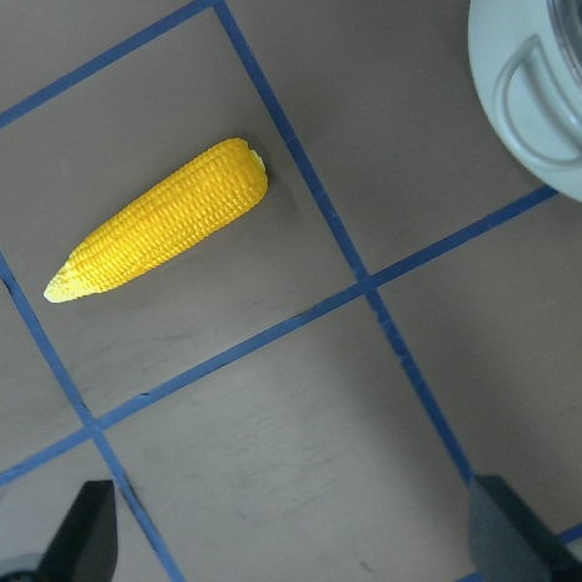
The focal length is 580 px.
(1) How far left or right of the fingertips is the corn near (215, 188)? [cm]
Solution: Left 3.0 cm
(2) Is the corn higher or lower than the gripper's aim point in the wrist camera, and by what distance? [cm]
Solution: Up 9.7 cm
(3) Quick check: fingertips to the corn, along the approach axis, how far? [cm]
Solution: 23.5 cm
